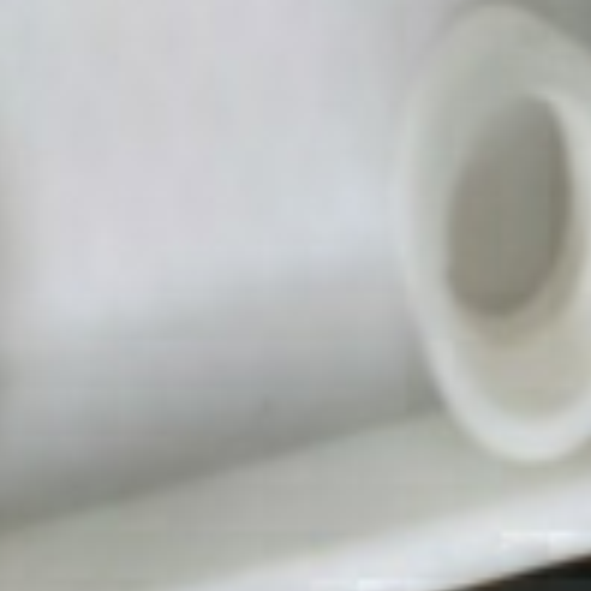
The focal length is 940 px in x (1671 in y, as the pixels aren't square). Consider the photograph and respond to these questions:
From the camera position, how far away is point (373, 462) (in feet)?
0.51

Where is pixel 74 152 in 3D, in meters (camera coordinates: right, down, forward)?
(-0.034, -0.012, 0.150)

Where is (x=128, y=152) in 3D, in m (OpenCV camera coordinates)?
(-0.026, -0.013, 0.150)

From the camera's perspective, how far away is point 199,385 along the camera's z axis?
155mm

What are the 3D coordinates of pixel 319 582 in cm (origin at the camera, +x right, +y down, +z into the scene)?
(0.4, 2.6, 14.8)

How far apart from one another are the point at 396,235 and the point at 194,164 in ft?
0.11

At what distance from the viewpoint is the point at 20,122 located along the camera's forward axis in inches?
5.85

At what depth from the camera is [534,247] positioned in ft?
0.51

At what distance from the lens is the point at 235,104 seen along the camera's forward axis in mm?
149

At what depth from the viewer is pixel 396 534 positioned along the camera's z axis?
152 mm

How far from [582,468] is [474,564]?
2.0 centimetres

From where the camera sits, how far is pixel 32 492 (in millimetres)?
157

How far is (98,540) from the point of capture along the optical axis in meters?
0.15

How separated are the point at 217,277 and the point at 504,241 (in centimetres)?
4.7

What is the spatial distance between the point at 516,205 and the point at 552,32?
1.6 cm

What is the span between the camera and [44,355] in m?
0.15

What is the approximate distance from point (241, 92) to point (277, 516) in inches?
1.50
